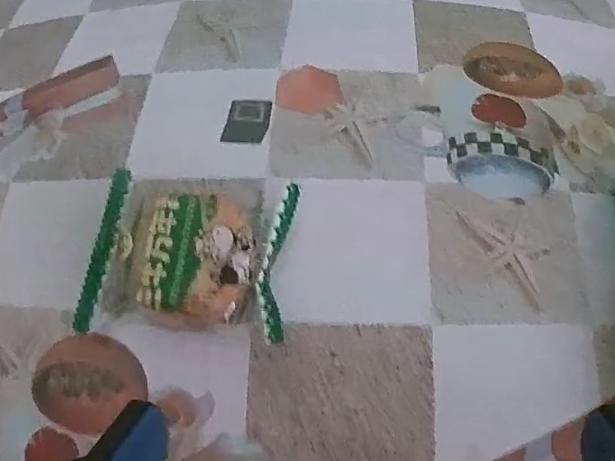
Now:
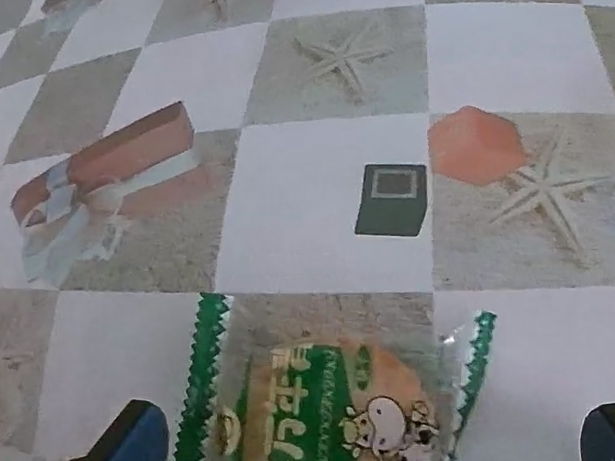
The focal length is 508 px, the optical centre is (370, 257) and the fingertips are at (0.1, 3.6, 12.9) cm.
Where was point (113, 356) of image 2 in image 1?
[47, 221]
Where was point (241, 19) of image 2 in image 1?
out of view
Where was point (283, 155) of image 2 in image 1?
[178, 92]
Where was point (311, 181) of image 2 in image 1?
[195, 108]
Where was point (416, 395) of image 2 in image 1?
[241, 223]
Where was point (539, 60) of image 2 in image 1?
[367, 36]
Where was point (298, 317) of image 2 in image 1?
[177, 191]
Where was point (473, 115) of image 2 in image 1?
[309, 70]
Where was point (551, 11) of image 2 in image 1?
[386, 2]
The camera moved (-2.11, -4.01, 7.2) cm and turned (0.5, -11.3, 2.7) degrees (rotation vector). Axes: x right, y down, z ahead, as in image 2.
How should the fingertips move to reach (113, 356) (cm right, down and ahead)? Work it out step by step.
Match in image 1: (47, 221)
Lens distortion: too large to triangulate
Estimated depth ~ 14.8 cm
Right of the camera ~ -8.4 cm
Down from the camera ~ 3.2 cm
From the fingertips = (right, down, depth) - fingertips = (-8.4, 3.2, 14.8) - (0.1, 3.6, 12.9) = (-8.5, -0.4, 1.9) cm
Between the fingers? no
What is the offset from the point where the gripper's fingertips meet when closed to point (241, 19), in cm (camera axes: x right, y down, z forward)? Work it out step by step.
Match in image 1: out of view, so can't triangulate
Estimated depth ~ 20.6 cm
Right of the camera ~ -5.8 cm
Down from the camera ~ -10.8 cm
From the fingertips = (right, down, depth) - fingertips = (-5.8, -10.8, 20.6) - (0.1, 3.6, 12.9) = (-5.9, -14.4, 7.7) cm
Between the fingers? no
